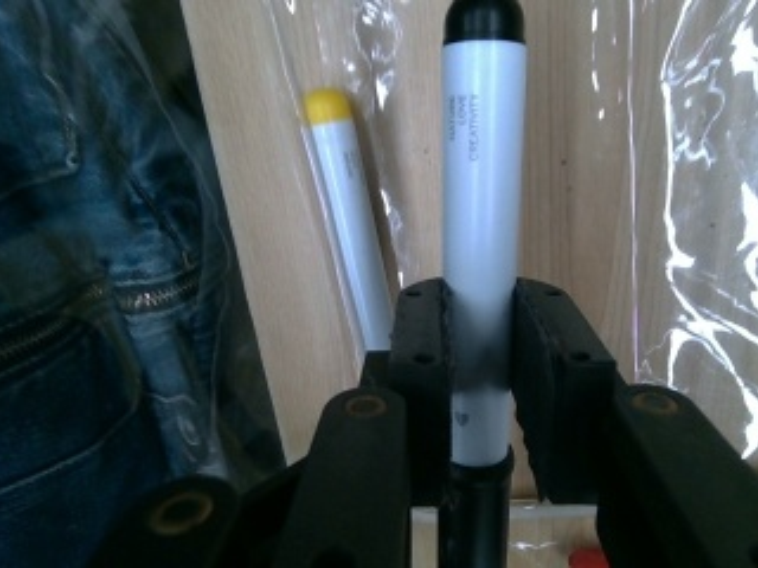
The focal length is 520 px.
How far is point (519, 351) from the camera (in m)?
0.095
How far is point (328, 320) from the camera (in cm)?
18.5
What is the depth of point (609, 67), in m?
0.147
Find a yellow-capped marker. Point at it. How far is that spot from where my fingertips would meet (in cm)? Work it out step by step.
Where the fingertips would meet: at (475, 313), depth ≈ 11.2 cm
Yellow-capped marker: at (342, 214), depth ≈ 16.0 cm
Ahead = object depth - fingertip depth = 16.0 - 11.2 = 4.8 cm
Right of the fingertips ≈ -3.8 cm
Down from the fingertips ≈ -2.8 cm
Distance = √(ahead² + right² + down²) = √(4.8² + (-3.8)² + (-2.8)²) = 6.7 cm
